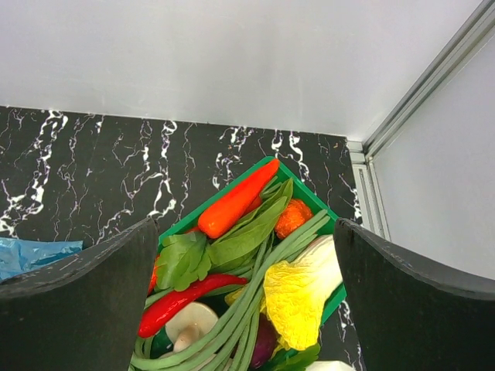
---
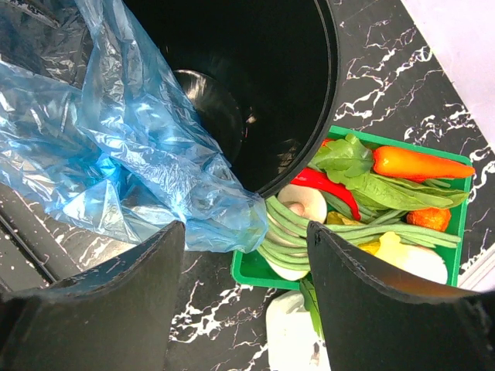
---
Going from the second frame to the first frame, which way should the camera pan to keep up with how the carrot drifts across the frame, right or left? left
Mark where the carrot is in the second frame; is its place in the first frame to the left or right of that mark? left
